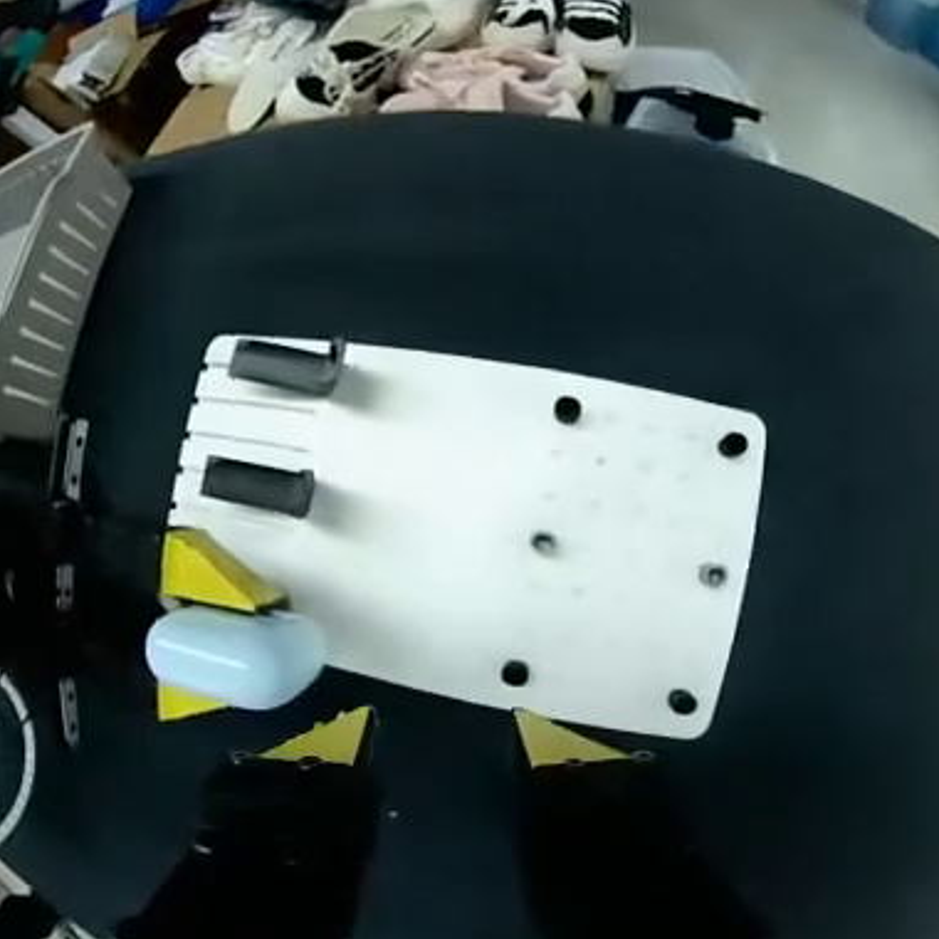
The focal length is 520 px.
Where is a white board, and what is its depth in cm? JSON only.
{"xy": [441, 453], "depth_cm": 24.0}
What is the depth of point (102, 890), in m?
0.280
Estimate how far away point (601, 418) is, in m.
0.228
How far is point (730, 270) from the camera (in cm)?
22.7
